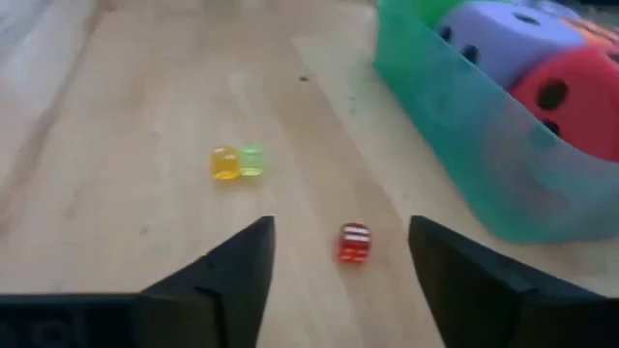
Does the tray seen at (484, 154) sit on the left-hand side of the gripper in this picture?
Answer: No
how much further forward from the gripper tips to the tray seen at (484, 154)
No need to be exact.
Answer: Around 0.08 metres forward.
